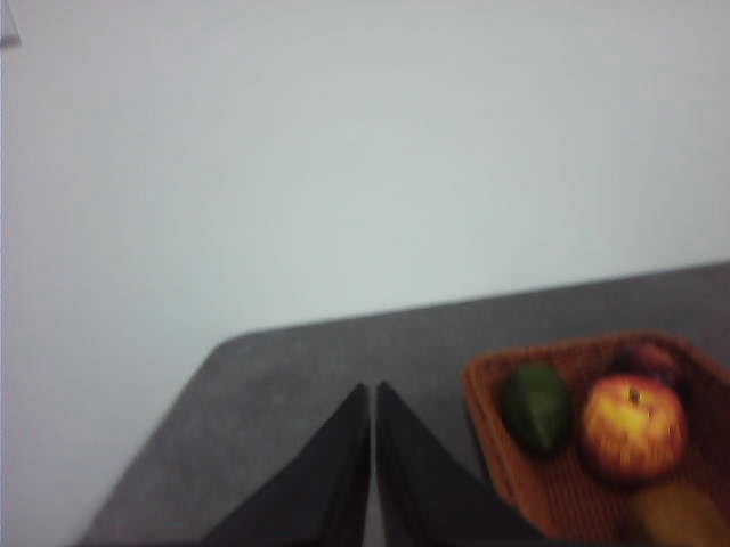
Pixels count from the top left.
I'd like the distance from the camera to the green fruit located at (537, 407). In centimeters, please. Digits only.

40.0

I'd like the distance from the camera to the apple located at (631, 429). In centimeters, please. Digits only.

34.2

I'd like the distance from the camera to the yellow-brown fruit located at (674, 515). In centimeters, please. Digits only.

28.2

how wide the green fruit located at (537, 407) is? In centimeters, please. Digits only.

5.4

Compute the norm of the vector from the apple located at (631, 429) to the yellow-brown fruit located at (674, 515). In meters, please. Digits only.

0.067

